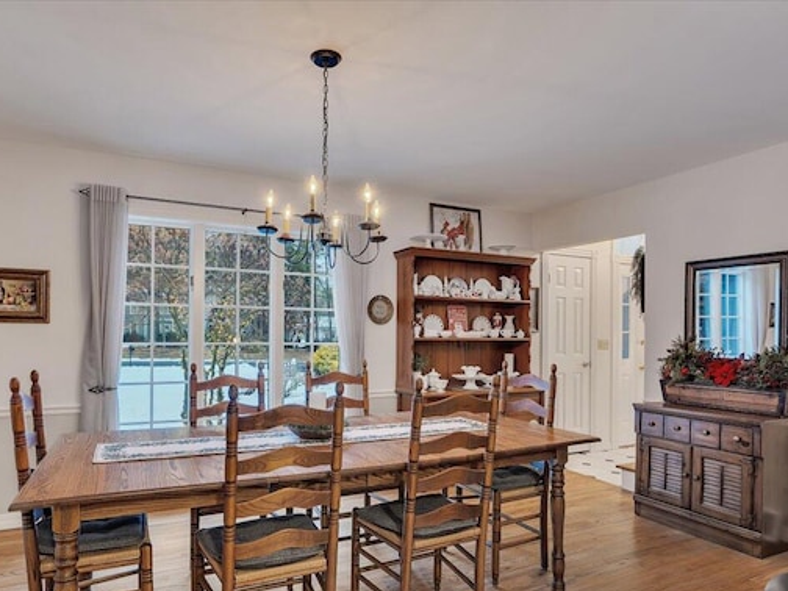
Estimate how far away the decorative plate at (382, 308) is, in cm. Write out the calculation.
Endpoints: (380, 294), (380, 325)
Physical size ≈ 27.6 cm
Size in pixels = 325 − 294 = 31 px
Focal length ≈ 530 px
Depth = focal length × physical size / size in pixels = 530 × 27.6 / 31 = 471.9 cm
